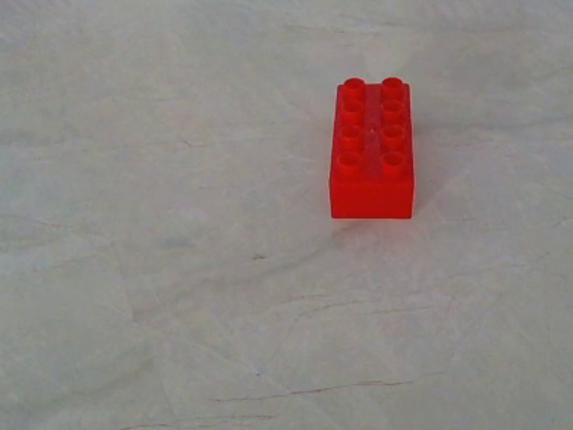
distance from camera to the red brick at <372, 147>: 8.8 inches
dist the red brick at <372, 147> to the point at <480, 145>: 2.2 inches
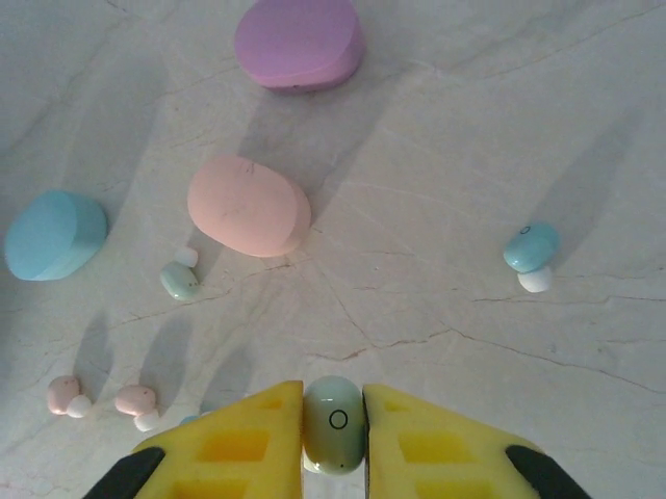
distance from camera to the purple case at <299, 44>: 7.1 inches
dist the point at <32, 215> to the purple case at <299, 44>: 6.9 inches
